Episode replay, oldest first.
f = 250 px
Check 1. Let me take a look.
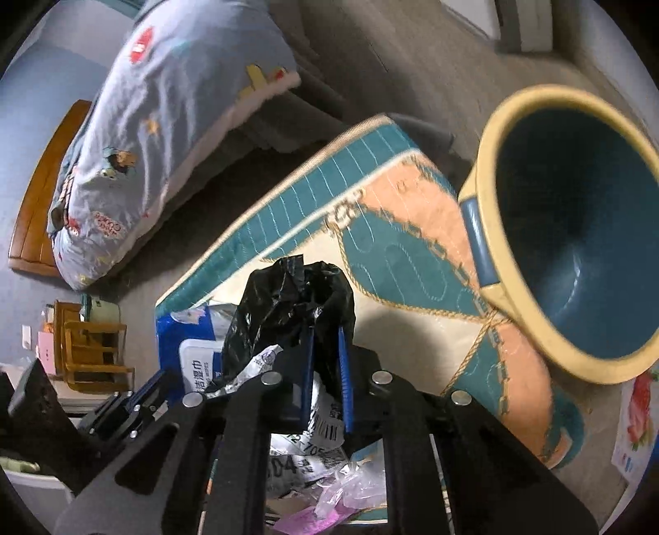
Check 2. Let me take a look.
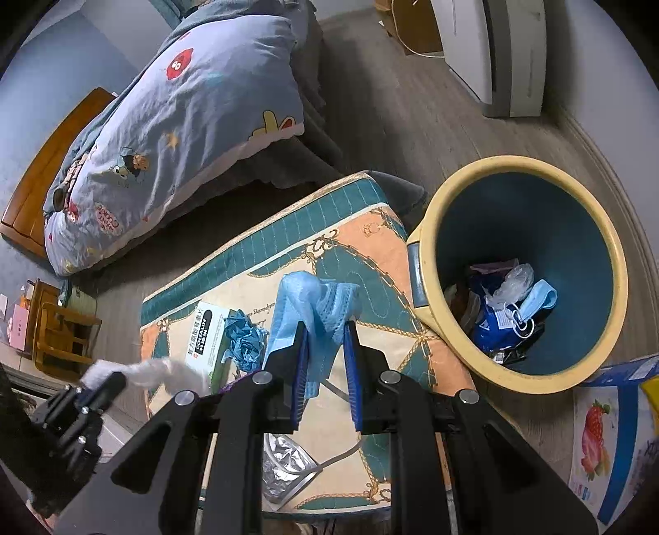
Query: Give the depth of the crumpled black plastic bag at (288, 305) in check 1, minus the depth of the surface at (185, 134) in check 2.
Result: -24.3 centimetres
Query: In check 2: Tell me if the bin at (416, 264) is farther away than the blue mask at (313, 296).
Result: yes
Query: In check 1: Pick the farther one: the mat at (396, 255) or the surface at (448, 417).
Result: the mat at (396, 255)
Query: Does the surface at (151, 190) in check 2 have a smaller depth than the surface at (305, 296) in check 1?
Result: no
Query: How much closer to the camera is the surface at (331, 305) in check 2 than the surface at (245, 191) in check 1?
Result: 57.4 centimetres
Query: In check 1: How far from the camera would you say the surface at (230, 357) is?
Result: about 14.1 centimetres
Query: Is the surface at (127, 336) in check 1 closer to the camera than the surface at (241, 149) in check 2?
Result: no
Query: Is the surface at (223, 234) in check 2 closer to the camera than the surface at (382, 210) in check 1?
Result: no
